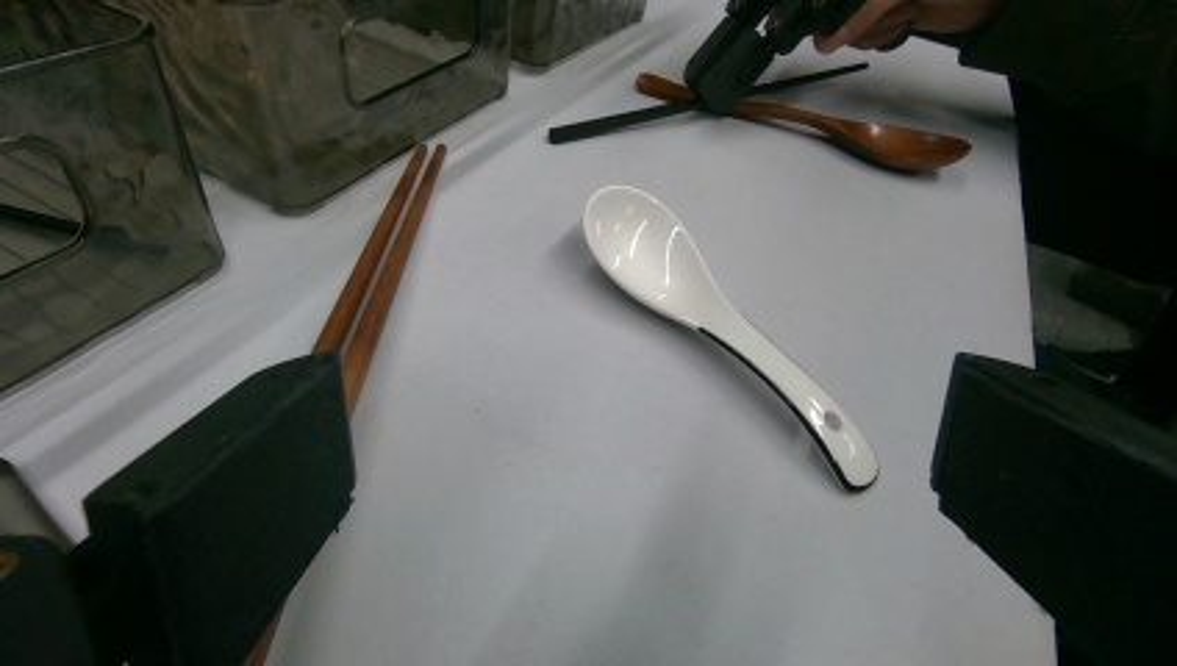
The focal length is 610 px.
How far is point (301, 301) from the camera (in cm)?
19.9
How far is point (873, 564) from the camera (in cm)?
16.3
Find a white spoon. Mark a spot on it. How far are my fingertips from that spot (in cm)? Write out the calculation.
Where the fingertips would meet: at (640, 372), depth ≈ 11.4 cm
White spoon: at (648, 256), depth ≈ 22.0 cm
Ahead = object depth − fingertip depth = 22.0 − 11.4 = 10.6 cm
Right of the fingertips ≈ 1.2 cm
Down from the fingertips ≈ -3.5 cm
Total distance = √(ahead² + right² + down²) = √(10.6² + 1.2² + (-3.5)²) = 11.2 cm
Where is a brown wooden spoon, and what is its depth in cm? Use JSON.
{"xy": [906, 148], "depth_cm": 31.7}
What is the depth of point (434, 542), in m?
0.150
